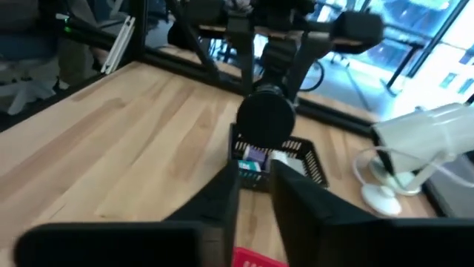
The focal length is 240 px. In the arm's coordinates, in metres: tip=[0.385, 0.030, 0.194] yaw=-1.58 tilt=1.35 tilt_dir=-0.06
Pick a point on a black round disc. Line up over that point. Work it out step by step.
Black round disc: at (265, 113)
Going straight down, the gripper lands: below the picture
Error right in the picture ≈ 0.016 m
Error up in the picture ≈ 0.083 m
Picture right, in the arm's axes = (cos(yaw), sin(yaw)) = (cos(-1.58), sin(-1.58)) = (-0.009, -1.000)
Picture up, in the arm's axes = (-sin(yaw), cos(yaw)) = (1.000, -0.009)
Move = error right · picture right + error up · picture up = 0.016 · (-0.009, -1.000) + 0.083 · (1.000, -0.009) = (0.083, -0.017) m
New position = tip + move = (0.385, 0.030) + (0.083, -0.017) = (0.468, 0.013) m
Length of the move = √(0.083² + (-0.017)²) = 0.085 m
Already lined up (within 0.02 m)? 0.085 ≥ 0.02, so no
